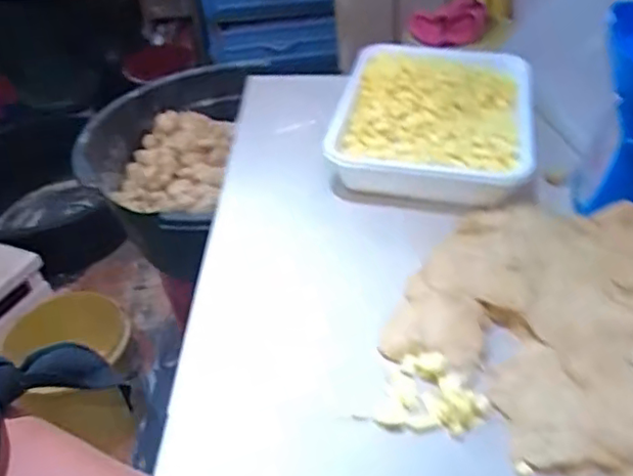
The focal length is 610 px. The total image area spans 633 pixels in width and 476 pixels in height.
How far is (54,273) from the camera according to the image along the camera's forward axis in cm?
213.9

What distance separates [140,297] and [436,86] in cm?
153.9

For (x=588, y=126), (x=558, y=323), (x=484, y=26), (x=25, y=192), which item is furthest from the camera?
(x=25, y=192)

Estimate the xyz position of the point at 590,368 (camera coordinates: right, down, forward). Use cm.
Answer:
(21.9, 10.4, 49.0)

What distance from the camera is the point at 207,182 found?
1189 mm

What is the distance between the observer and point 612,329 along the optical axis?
510mm

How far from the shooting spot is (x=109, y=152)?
1.483m

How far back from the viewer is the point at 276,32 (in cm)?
239.7

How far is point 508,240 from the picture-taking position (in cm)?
59.1

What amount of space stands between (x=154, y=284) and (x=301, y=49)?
3.518ft

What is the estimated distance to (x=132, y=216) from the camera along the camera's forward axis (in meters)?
1.141

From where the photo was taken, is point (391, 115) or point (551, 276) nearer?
point (551, 276)

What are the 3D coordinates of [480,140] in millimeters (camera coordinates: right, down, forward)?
(202, -120, 755)

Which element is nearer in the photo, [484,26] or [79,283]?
[484,26]

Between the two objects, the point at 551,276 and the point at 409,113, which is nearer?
the point at 551,276

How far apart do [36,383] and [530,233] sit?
0.446 m

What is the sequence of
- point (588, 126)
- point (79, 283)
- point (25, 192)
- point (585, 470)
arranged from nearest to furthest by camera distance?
point (585, 470) → point (588, 126) → point (79, 283) → point (25, 192)

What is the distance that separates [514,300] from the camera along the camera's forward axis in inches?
22.39

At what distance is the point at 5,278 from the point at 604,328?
187.5 cm

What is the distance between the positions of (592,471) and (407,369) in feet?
0.521

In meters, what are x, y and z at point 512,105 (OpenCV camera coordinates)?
(0.252, -0.170, 0.786)

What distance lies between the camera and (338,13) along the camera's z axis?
2.003 m

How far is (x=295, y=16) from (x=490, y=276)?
6.432 feet
